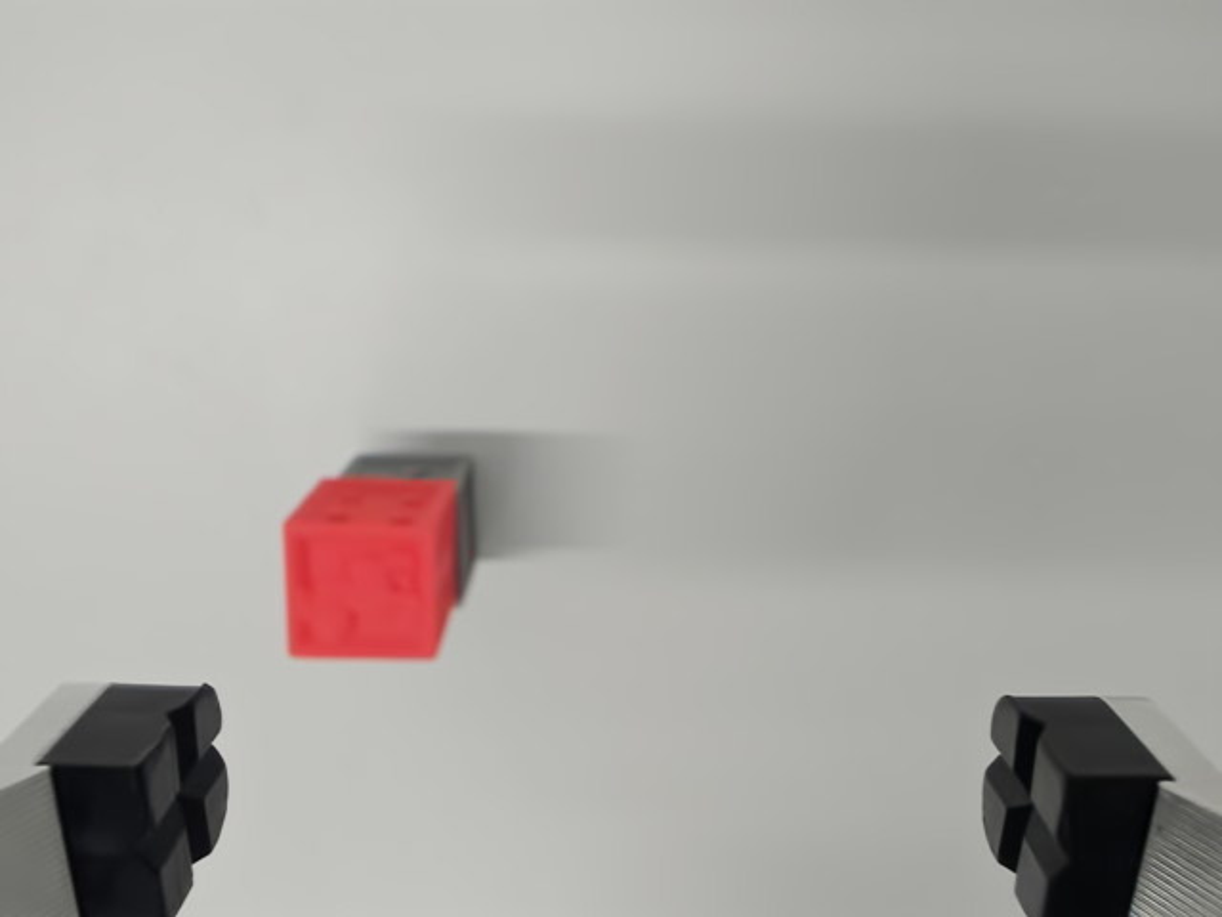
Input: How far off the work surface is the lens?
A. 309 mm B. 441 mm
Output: B.
